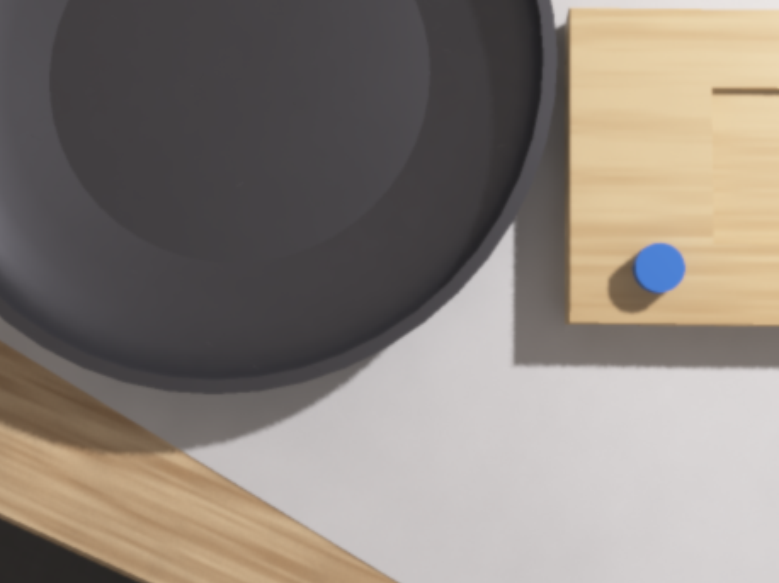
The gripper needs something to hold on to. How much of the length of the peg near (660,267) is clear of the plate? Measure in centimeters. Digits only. 0.9
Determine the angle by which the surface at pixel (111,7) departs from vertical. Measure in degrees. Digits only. 90
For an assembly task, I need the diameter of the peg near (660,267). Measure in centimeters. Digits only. 1.5
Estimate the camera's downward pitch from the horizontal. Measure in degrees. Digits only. 85
